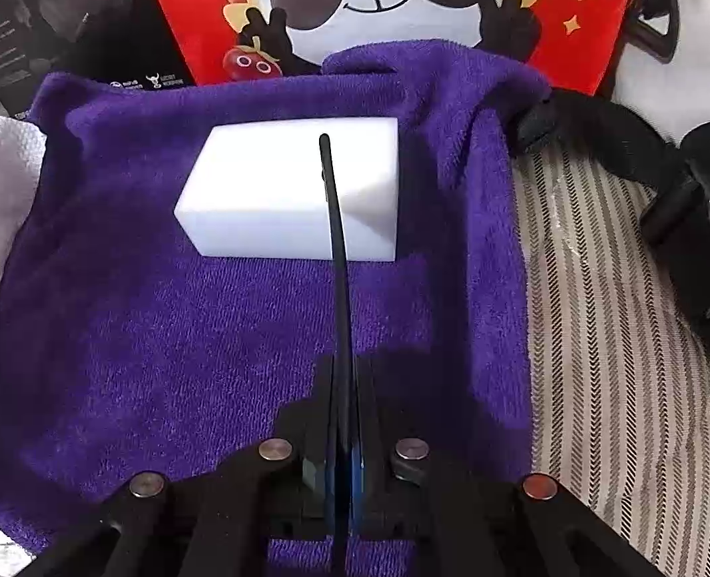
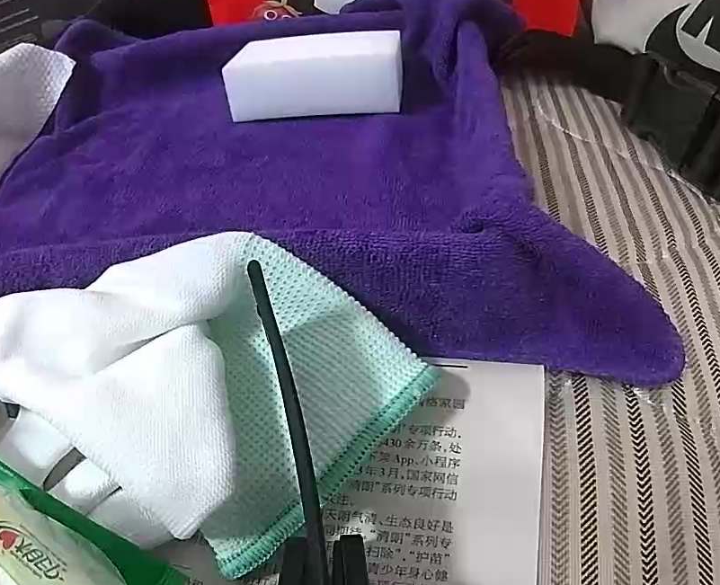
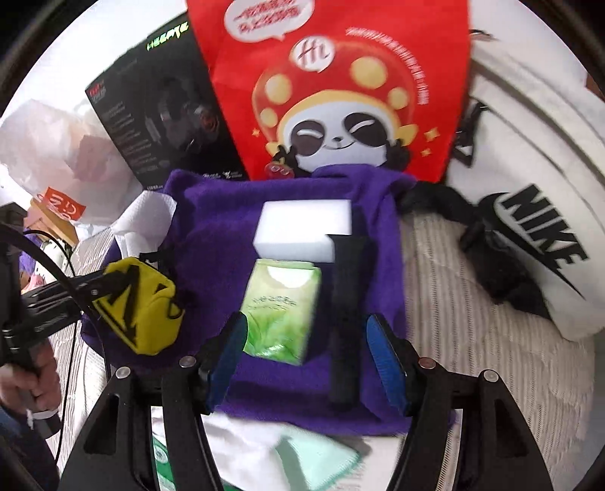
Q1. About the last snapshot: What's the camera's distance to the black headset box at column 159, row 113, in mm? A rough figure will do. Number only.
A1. 197

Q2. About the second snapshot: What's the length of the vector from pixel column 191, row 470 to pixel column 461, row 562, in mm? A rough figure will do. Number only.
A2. 63

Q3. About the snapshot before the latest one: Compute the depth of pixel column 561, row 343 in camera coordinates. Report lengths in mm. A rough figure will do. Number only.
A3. 141

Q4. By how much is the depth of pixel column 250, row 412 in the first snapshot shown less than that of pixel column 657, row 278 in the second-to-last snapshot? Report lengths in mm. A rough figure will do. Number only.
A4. 42

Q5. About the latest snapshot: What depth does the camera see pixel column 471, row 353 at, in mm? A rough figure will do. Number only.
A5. 146

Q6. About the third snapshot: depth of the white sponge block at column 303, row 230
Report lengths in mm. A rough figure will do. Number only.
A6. 190

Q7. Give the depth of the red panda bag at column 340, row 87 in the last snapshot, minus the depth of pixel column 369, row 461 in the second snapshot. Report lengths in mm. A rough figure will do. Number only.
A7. 25

